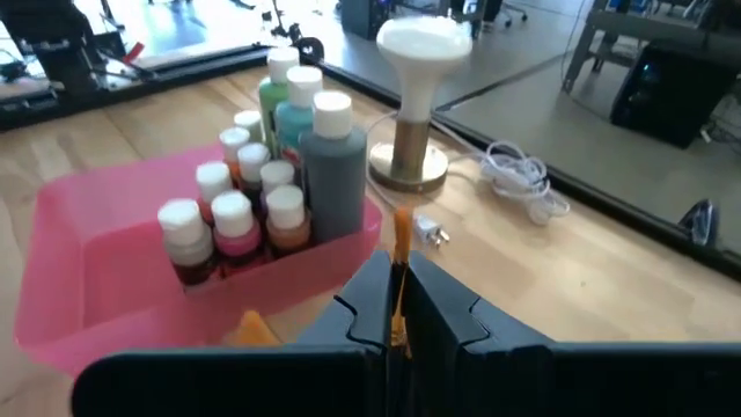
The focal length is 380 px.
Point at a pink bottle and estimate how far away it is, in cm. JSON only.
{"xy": [237, 235], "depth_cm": 27.1}
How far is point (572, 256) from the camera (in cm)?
38.1
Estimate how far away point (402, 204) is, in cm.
43.1
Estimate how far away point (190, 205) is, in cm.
26.3
